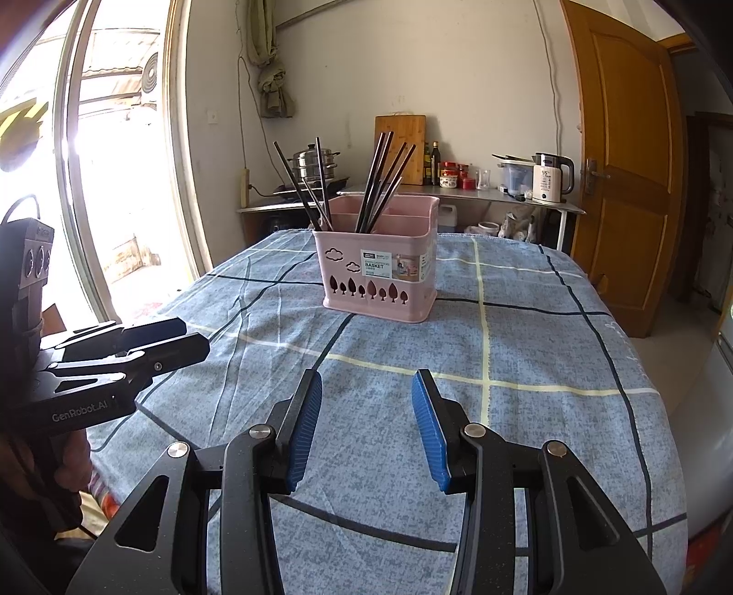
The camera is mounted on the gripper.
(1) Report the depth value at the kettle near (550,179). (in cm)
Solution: About 93.7 cm.
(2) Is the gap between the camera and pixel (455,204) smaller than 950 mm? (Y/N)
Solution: N.
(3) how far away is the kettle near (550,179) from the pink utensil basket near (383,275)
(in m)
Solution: About 1.121 m.
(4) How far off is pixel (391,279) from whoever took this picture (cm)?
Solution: About 32.8 cm.
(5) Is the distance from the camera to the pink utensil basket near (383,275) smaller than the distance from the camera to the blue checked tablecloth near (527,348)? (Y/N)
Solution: N.
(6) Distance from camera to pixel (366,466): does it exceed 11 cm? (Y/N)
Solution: Y.
